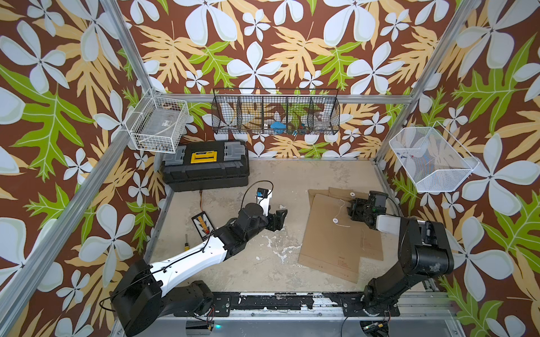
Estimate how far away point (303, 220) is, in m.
0.981
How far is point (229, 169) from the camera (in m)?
0.973
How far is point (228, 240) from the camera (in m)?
0.580
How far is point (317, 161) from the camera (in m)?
1.226
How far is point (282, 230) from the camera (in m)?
0.945
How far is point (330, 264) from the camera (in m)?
0.848
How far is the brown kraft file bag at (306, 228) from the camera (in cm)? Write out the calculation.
Endpoints: (298, 262), (315, 193)
Actual size ~ 34.0 cm
Apparent size = sqrt((315 - 298)**2 + (262 - 193)**2) = 71 px
Focal length ~ 210 px
Distance = focal length * actual size / apparent size = 210 * 34.0 / 71 = 100.6 cm
